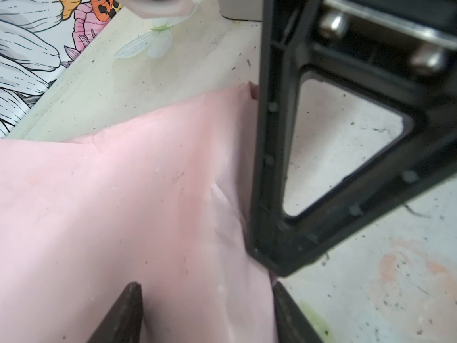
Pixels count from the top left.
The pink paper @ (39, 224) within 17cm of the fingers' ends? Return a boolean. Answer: True
